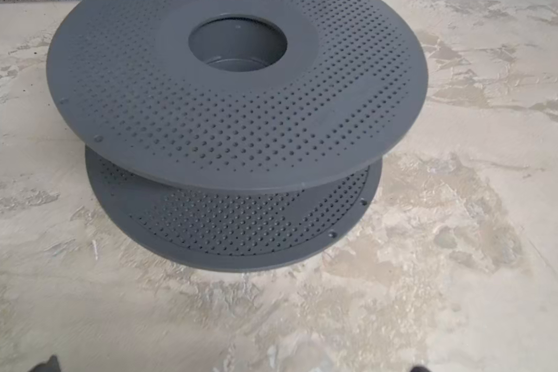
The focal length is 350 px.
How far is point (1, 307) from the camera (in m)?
0.171
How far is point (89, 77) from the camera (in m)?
0.170
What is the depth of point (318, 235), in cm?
19.4
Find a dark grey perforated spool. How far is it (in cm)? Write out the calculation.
Position in the image: (208, 230)
Opposite edges: (104, 208), (360, 218)
Span in pixels = √((360 − 104)² + (218 − 208)²) = 256 px
True span ≈ 14.8 cm
Depth = focal length × true span ÷ span in pixels = 350 × 14.8 ÷ 256 = 20.2 cm
